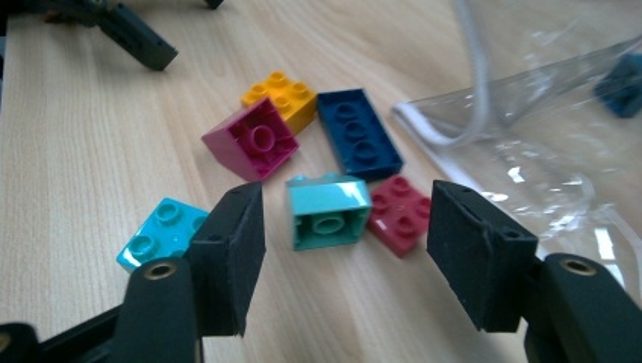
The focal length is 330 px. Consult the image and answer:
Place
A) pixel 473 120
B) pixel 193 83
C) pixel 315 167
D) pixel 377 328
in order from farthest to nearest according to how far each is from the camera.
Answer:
1. pixel 193 83
2. pixel 315 167
3. pixel 473 120
4. pixel 377 328

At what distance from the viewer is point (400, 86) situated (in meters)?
0.23

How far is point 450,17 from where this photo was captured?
12.05 inches

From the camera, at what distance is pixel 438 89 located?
0.23m

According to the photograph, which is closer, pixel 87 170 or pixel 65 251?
pixel 65 251

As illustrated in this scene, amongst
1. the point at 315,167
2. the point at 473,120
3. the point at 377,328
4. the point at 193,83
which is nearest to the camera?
the point at 377,328

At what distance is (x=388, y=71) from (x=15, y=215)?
0.23m

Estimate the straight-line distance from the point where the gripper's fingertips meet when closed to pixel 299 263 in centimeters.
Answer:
5.0

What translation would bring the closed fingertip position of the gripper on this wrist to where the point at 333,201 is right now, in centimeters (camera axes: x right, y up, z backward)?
(-0.4, -0.2, -1.9)

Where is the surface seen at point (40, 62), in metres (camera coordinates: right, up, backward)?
(-0.188, 0.080, -0.219)

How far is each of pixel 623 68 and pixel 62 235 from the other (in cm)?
35.1

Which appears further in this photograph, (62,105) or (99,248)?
(62,105)

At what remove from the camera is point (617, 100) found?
0.23 metres

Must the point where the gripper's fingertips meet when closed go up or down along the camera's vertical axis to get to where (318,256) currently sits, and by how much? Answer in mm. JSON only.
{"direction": "down", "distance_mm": 28}

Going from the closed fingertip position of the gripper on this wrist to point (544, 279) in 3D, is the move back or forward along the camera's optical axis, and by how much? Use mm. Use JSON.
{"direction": "back", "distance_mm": 47}

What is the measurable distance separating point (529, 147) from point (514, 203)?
0.166 ft

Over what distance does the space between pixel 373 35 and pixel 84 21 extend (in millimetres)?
202

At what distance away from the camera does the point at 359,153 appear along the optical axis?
6.93 inches

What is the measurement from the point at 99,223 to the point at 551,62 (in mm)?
338

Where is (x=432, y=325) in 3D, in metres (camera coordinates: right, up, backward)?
(0.046, -0.060, -0.135)

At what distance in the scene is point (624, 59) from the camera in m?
0.23

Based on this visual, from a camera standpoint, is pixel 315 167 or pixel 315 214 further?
pixel 315 167

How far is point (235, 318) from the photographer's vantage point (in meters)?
0.07

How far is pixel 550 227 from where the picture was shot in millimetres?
168

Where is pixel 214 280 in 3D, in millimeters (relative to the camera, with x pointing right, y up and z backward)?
(-22, -21, -69)

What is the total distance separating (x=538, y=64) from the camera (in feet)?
0.87

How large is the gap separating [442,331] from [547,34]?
0.993 feet
